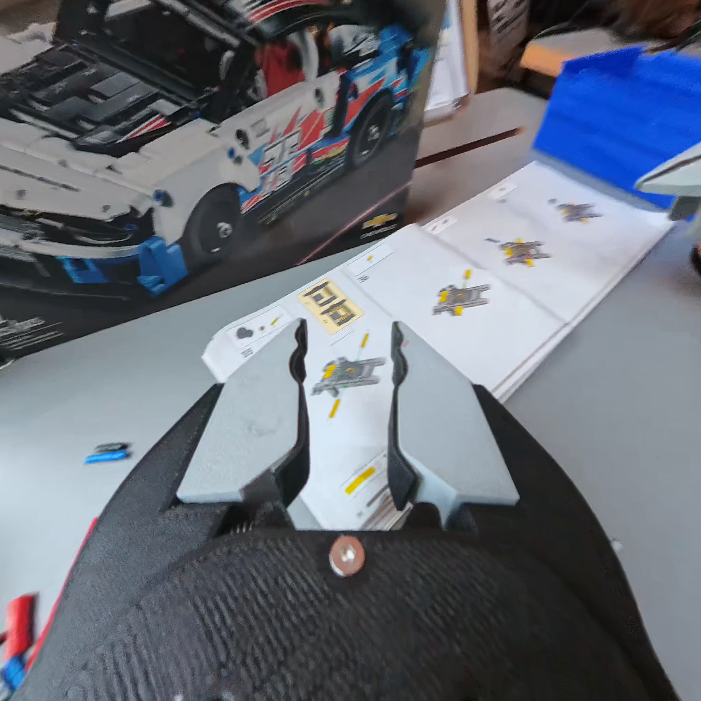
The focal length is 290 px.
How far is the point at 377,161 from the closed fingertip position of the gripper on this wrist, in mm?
198

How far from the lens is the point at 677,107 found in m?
0.336

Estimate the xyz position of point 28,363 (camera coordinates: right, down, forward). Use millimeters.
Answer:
(-258, 11, 236)

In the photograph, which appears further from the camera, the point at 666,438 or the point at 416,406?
the point at 666,438

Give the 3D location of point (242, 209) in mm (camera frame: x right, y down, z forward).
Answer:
(-89, -116, 243)

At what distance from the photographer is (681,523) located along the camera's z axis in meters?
0.187

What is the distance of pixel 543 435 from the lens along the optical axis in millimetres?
217

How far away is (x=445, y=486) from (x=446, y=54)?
0.509 metres

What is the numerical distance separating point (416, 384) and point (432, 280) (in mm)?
224

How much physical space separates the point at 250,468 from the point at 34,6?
0.223 meters

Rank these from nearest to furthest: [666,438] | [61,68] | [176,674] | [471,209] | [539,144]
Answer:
[176,674] → [61,68] → [666,438] → [471,209] → [539,144]

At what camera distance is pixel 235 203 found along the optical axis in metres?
0.236

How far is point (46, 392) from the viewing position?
0.731 feet

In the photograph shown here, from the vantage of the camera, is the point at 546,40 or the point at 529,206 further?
the point at 546,40

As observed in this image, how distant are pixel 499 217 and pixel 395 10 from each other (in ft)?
0.782

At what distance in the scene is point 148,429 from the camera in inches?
8.26

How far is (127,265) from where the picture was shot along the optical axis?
229 millimetres

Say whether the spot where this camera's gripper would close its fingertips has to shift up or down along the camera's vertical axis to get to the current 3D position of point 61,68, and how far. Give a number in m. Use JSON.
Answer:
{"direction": "up", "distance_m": 0.126}

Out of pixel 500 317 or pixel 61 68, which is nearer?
pixel 61 68

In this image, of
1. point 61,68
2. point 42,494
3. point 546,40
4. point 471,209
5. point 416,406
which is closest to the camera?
point 416,406

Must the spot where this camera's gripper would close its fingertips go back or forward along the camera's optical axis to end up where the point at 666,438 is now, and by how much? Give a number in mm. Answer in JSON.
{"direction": "forward", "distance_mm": 65}

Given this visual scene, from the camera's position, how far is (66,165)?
17.3 cm

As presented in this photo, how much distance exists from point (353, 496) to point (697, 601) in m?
0.200

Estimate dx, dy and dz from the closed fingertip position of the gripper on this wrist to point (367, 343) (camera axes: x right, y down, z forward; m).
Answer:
(0.015, 0.009, 0.102)

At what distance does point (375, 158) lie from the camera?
266 millimetres

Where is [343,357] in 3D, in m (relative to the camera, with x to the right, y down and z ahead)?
(-0.006, 0.006, 0.247)

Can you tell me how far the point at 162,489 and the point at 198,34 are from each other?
9.00 inches
